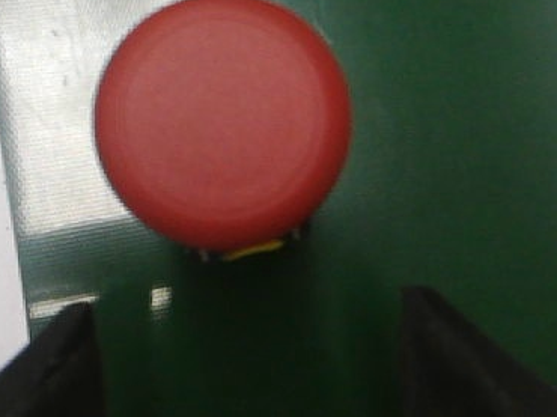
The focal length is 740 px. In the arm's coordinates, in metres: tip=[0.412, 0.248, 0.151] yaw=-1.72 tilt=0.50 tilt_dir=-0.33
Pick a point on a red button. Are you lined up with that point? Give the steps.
Red button: pixel (222, 127)
Where the gripper would land: (235, 321)
Gap right in the picture ≈ -0.007 m
Gap up in the picture ≈ 0.031 m
Picture right, in the arm's axes = (cos(yaw), sin(yaw)) = (cos(-1.72), sin(-1.72)) = (-0.149, -0.989)
Picture up, in the arm's axes = (-sin(yaw), cos(yaw)) = (0.989, -0.149)
Move = gap right × picture right + gap up × picture up = -0.007 × (-0.149, -0.989) + 0.031 × (0.989, -0.149) = (0.032, 0.002) m
Target = tip + move = (0.412, 0.248) + (0.032, 0.002) = (0.444, 0.250) m
Distance to move = √(0.032² + 0.002²) = 0.032 m
Lined up (within 0.02 m)? 0.032 ≥ 0.02, so no
